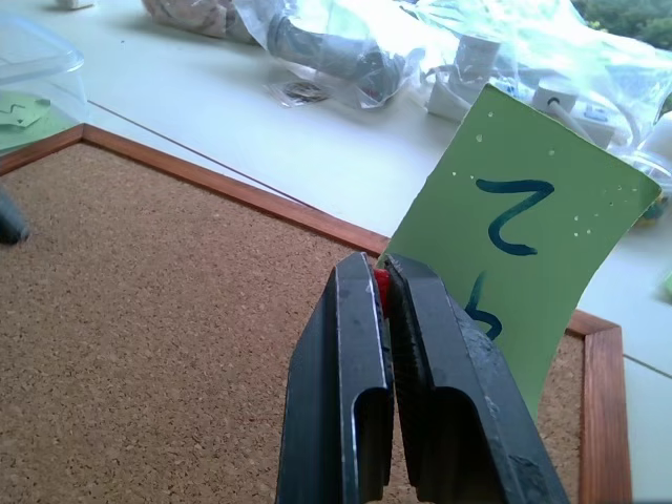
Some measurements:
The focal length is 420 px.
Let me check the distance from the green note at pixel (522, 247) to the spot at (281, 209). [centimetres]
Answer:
17.9
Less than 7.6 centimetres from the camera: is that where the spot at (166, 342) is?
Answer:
no
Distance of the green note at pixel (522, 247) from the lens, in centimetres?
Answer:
10.8
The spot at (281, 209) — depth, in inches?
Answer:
10.4
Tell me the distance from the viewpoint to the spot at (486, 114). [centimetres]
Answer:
10.8
